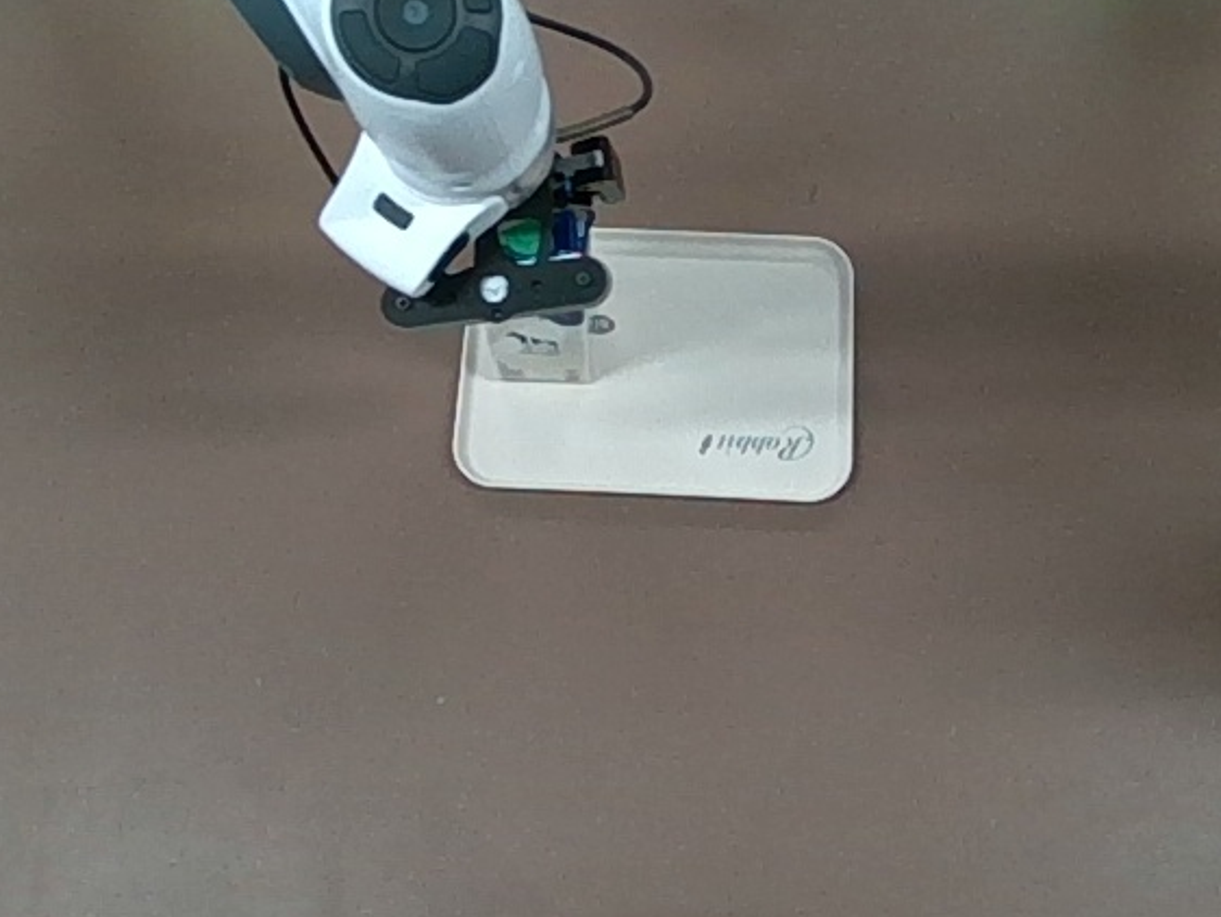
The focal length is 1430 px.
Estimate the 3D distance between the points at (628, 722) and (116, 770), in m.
0.371
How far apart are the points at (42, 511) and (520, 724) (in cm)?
40.6
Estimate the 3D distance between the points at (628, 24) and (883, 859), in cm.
70.3
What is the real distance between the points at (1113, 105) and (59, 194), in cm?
88.9
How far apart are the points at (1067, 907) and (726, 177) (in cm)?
60.9
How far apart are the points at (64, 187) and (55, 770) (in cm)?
47.6
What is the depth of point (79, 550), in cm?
109.0
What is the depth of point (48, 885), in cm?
100.4
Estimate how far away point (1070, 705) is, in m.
1.033
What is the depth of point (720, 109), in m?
1.212
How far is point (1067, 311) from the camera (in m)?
1.140
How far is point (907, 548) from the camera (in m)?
1.074
